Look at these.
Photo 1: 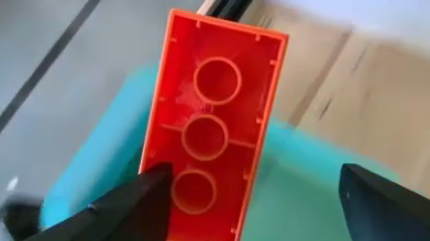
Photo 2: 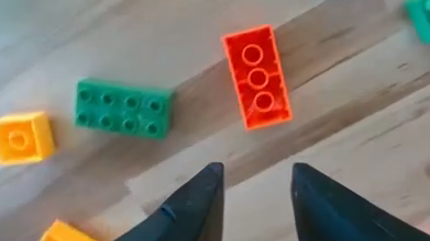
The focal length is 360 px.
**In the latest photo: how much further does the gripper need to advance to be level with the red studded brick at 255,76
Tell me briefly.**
134 mm along the approach axis.

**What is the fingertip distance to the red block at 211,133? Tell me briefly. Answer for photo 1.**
About 22 mm.

